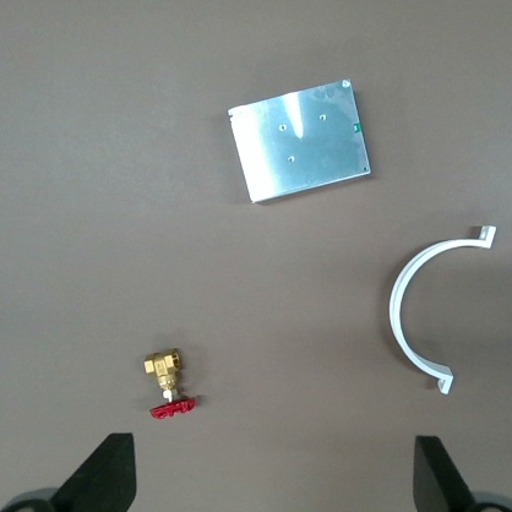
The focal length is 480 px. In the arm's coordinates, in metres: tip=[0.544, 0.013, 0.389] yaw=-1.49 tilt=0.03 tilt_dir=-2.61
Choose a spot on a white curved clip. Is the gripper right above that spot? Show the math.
White curved clip: at (440, 371)
Spot straight below the gripper: (290, 296)
Gap right in the picture: about 0.170 m
Gap up in the picture: about -0.089 m
Picture right, in the arm's axes = (cos(yaw), sin(yaw)) = (cos(-1.49), sin(-1.49)) = (0.081, -0.997)
Picture up, in the arm's axes = (-sin(yaw), cos(yaw)) = (0.997, 0.081)
Move = gap right * picture right + gap up * picture up = 0.170 * (0.081, -0.997) + (-0.089) * (0.997, 0.081) = (-0.075, -0.177) m
New position = tip + move = (0.544, 0.013) + (-0.075, -0.177) = (0.469, -0.164) m
Distance to move = sqrt((-0.075)^2 + (-0.177)^2) = 0.192 m
Lined up (within 0.02 m)? 0.192 >= 0.02, so no
